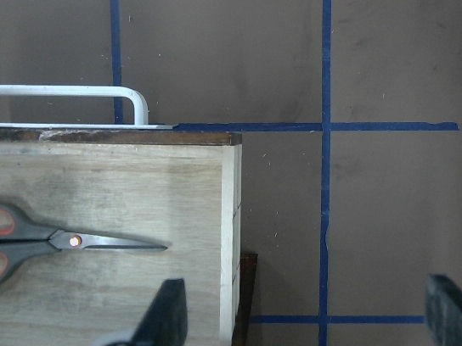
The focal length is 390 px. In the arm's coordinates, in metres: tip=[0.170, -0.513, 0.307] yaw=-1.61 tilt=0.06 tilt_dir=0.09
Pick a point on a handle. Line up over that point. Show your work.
Handle: pixel (6, 89)
Where the gripper would land: (288, 180)
Offset right in the image ≈ -0.228 m
Offset up in the image ≈ 0.100 m
Image right, in the arm's axes = (cos(yaw), sin(yaw)) = (cos(-1.61), sin(-1.61)) = (-0.039, -0.999)
Image up, in the arm's axes = (-sin(yaw), cos(yaw)) = (0.999, -0.039)
Move = offset right × image right + offset up × image up = -0.228 × (-0.039, -0.999) + 0.100 × (0.999, -0.039) = (0.109, 0.224) m
New position = tip + move = (0.170, -0.513) + (0.109, 0.224) = (0.279, -0.289) m
Distance to move = √(0.109² + 0.224²) = 0.249 m
Lined up to begin with (within 0.02 m)? 0.249 ≥ 0.02, so no
